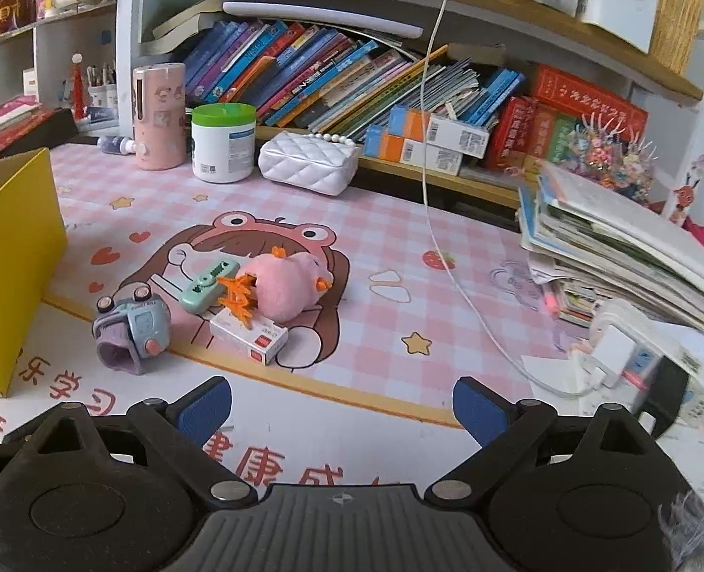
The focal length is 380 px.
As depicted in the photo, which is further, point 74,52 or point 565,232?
point 74,52

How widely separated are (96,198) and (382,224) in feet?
1.277

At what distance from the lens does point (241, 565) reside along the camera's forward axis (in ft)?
0.125

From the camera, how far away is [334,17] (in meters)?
0.451

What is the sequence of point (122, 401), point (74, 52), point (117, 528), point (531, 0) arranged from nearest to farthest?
1. point (117, 528)
2. point (122, 401)
3. point (531, 0)
4. point (74, 52)

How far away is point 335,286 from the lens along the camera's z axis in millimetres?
348

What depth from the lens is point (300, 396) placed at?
24.8 cm

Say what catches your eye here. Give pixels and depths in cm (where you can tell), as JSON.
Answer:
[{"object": "mint green toy", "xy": [208, 282], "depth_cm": 29.6}, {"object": "white cable", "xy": [464, 295]}, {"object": "small white box", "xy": [250, 337], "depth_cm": 26.2}, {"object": "pink plush duck", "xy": [293, 279], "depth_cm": 27.9}, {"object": "charger", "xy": [616, 350], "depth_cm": 27.6}]

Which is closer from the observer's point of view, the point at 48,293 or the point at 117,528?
the point at 117,528

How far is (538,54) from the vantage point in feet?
1.691

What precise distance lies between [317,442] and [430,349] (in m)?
0.127

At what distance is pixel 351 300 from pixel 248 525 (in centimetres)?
29.3

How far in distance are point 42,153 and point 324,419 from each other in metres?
0.352

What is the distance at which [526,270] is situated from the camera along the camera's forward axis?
1.415 ft

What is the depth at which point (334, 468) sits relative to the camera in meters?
0.209

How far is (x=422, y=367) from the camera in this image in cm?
28.6

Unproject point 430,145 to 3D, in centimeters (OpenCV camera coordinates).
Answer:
(11.4, -20.3, 51.1)

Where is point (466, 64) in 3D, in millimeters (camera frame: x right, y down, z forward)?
(176, -338, 484)
